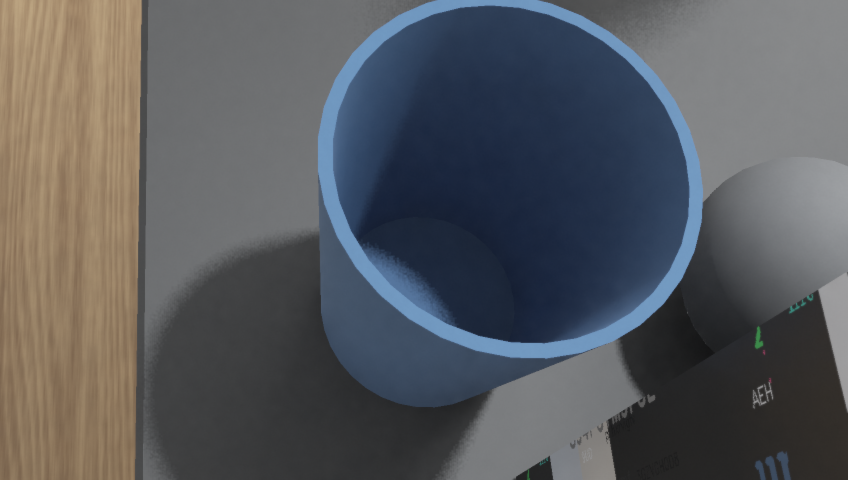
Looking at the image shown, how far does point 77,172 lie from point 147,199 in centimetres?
95.8

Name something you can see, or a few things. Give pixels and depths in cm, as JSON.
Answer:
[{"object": "cup", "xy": [496, 197], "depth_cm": 31.3}]

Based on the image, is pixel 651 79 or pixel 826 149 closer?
pixel 651 79

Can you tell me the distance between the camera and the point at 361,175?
0.942 ft

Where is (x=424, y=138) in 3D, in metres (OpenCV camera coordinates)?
(0.000, -0.026, 0.292)

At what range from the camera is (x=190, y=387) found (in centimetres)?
30.3

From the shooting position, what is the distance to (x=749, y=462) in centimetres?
18.8

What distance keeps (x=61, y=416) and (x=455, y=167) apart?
3.041ft

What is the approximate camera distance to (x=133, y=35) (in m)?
1.301

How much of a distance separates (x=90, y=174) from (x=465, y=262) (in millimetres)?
979

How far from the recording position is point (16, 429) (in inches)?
44.26

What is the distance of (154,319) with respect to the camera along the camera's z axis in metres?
0.308

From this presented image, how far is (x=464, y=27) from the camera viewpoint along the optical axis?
0.255 metres

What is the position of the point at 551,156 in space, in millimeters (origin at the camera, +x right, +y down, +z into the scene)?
(32, -21, 288)

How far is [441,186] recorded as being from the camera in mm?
315

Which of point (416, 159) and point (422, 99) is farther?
point (416, 159)

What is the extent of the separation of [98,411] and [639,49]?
0.898 meters

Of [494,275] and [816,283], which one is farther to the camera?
[494,275]
